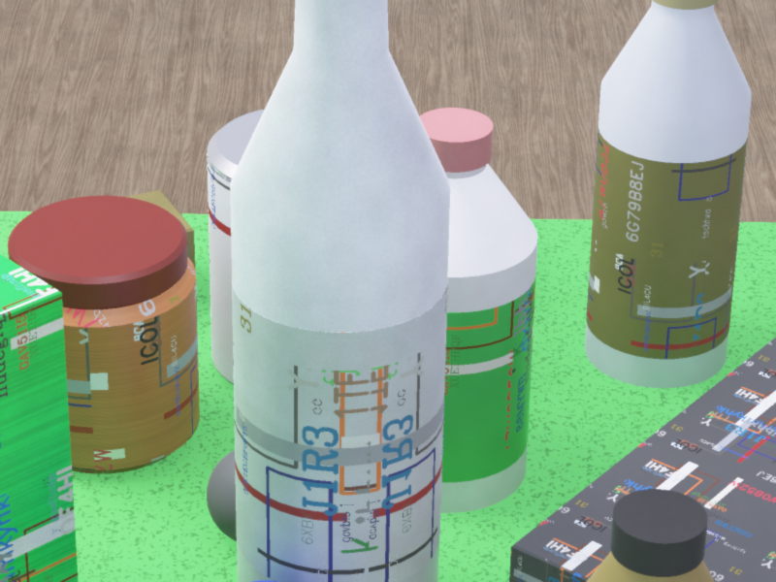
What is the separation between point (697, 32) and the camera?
3.449 feet

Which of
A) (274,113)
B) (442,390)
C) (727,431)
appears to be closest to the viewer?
(274,113)

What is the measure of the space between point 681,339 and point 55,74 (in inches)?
87.23

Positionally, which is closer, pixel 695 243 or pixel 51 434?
pixel 51 434

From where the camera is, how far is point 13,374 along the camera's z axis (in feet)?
2.815

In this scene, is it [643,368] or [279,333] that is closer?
[279,333]

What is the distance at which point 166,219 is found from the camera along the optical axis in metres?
1.047

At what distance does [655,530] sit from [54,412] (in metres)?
0.217

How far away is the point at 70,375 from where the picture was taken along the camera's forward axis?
1024mm

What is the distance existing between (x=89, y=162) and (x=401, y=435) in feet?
7.116

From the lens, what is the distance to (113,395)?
102.8 centimetres

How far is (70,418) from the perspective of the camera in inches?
40.72

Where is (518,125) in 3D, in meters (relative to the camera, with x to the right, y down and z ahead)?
(0.160, -0.203, 3.124)

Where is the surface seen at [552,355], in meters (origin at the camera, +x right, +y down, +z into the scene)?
(0.074, 0.029, 1.140)

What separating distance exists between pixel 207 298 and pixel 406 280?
32.9 centimetres

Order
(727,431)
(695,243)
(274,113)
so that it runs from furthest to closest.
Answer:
(695,243)
(727,431)
(274,113)

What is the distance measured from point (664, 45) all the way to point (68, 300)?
267 millimetres

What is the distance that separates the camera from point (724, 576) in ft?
2.962

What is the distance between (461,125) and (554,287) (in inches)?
8.85

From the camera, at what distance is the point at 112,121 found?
3.117 m

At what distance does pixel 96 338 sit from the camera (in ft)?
3.326

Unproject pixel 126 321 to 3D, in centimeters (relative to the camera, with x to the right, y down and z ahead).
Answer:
(-10.4, 1.2, 101.4)

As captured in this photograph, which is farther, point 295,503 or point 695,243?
point 695,243
